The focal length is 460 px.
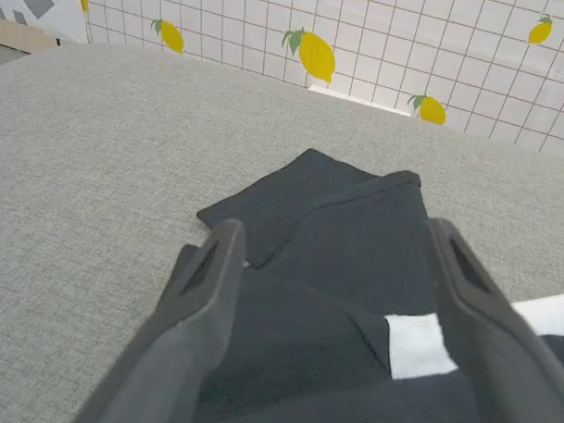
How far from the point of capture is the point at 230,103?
37.9 centimetres

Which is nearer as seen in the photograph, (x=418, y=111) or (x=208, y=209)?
(x=208, y=209)

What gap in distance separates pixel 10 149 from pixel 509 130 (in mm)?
798

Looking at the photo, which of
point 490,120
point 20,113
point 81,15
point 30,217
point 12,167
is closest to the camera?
point 30,217

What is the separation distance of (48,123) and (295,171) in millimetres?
178

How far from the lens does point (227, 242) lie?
106mm

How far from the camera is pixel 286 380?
0.604 ft

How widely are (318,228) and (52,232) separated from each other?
0.457 feet

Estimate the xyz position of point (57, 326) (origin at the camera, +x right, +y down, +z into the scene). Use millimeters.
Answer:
(-97, 50, 205)

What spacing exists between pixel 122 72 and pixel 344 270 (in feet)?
0.94

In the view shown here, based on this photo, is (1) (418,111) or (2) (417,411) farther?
(1) (418,111)

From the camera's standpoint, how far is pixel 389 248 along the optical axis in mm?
241

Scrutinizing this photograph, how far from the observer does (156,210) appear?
0.873 ft

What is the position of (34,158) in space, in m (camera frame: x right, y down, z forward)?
(-0.154, -0.033, 0.295)

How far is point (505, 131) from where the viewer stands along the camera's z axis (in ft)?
2.71

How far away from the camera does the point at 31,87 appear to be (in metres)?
0.37

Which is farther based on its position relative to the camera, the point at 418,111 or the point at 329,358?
the point at 418,111

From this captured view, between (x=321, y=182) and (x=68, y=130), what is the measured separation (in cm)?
17.9

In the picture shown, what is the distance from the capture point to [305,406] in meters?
0.17

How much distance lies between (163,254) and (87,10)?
1000mm

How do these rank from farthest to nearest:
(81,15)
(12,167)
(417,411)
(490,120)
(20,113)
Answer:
(81,15) → (490,120) → (20,113) → (12,167) → (417,411)

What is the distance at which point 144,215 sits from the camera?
0.26 m

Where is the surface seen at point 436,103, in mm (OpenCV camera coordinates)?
(295, -208, 852)
